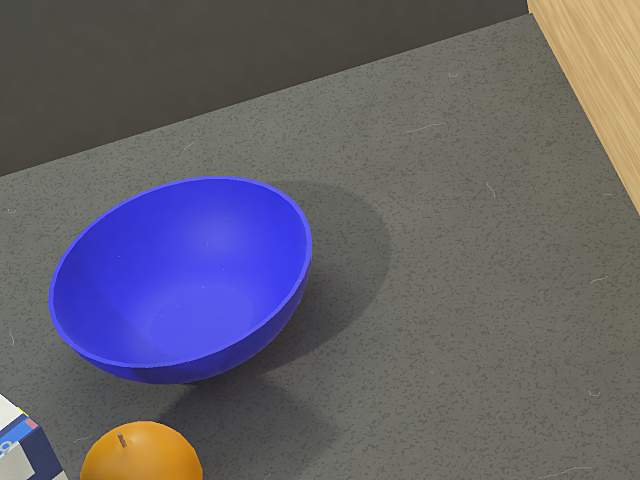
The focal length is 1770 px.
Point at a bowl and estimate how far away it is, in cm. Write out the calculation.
Position in the image: (183, 279)
Opposite edges: (65, 340), (306, 220)
Size in the image = sqrt((306 - 65)^2 + (340 - 220)^2) = 269 px
Real size: about 16.2 cm
Depth = focal length * real size / size in the image = 1770 * 16.2 / 269 = 106.6 cm
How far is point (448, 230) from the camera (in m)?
1.12
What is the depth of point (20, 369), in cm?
111.7
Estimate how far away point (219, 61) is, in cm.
138.8
